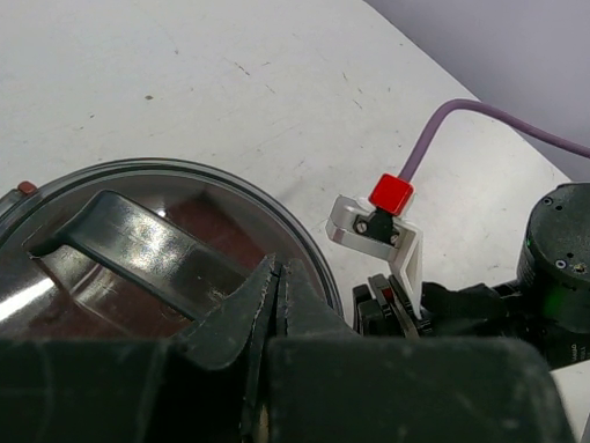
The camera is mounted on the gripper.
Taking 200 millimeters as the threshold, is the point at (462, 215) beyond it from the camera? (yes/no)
yes
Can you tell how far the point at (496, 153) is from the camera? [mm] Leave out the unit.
563
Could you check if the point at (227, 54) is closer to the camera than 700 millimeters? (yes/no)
yes
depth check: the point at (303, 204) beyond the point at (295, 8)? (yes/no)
no
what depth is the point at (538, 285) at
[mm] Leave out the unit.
216
